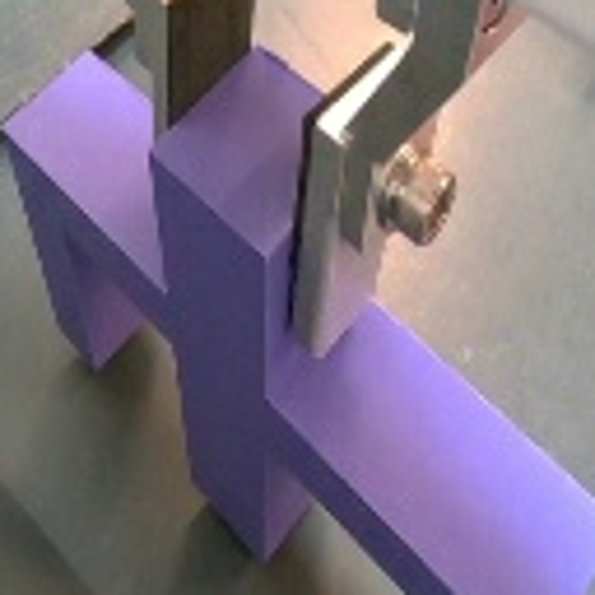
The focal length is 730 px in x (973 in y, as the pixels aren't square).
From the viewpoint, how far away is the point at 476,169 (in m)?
0.297

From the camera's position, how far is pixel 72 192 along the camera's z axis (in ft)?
0.622

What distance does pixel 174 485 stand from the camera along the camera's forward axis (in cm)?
22.1

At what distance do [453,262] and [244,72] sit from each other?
137 millimetres

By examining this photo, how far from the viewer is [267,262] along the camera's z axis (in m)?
0.135

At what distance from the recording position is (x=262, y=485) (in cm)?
18.8

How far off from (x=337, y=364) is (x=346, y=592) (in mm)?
67

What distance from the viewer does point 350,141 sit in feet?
0.397

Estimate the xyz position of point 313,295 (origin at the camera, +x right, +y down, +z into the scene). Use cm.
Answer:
(0.3, 0.0, 14.0)

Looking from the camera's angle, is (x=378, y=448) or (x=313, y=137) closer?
(x=313, y=137)

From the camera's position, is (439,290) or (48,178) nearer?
(48,178)

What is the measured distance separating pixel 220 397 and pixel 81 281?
6.8 centimetres

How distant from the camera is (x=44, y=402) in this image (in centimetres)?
23.3

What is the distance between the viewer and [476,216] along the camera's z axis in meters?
0.285

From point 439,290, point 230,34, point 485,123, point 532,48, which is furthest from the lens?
point 532,48

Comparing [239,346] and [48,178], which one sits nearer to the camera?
[239,346]

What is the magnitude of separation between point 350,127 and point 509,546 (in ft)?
0.238

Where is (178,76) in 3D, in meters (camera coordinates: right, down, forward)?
(-0.024, -0.033, 0.148)

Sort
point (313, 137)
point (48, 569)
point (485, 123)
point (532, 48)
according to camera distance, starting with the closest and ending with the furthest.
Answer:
point (313, 137), point (48, 569), point (485, 123), point (532, 48)

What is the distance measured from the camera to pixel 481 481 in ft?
0.509

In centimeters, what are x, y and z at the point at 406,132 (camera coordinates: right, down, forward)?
(1.6, -1.8, 11.3)

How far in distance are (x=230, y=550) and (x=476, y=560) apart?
8.7 centimetres
